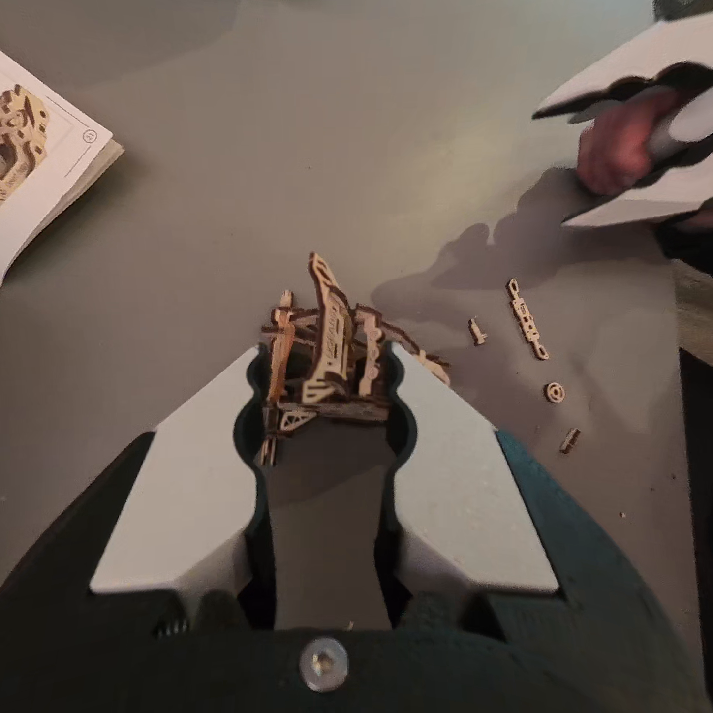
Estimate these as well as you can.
When you look at this photo, can you tell me which of the two, the spot at (376, 78) or the spot at (366, 443), is positioned farther away from the camera that took it? The spot at (376, 78)
When you look at this photo, can you tell me which of the two, the spot at (497, 536) or the spot at (322, 132), is positioned farther away from the camera that took it? The spot at (322, 132)
When you look at this photo, can you tell me which of the two, the spot at (124, 460) or the spot at (166, 382), is positioned farther away from the camera that took it? The spot at (166, 382)
So how far away from us is the spot at (307, 251) in this picture, in centimeters? Approximately 23.2 cm
What is the Euclidean distance between the spot at (322, 132) and the spot at (307, 251), in centimeters? Approximately 8.4 cm
what is distance between the spot at (124, 460) and the spot at (166, 382)
I need it in centimeters. Approximately 11.5 cm
